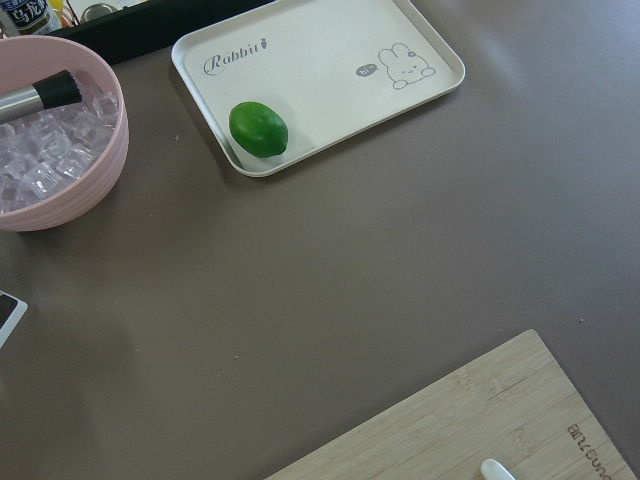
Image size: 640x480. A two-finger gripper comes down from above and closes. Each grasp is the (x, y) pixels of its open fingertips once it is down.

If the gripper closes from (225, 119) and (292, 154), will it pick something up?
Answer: Yes

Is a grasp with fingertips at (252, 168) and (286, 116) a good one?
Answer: Yes

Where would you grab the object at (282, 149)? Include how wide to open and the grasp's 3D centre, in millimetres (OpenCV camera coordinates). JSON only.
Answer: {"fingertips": [[225, 122], [293, 149]], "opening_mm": 80, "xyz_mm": [-65, -113, 492]}

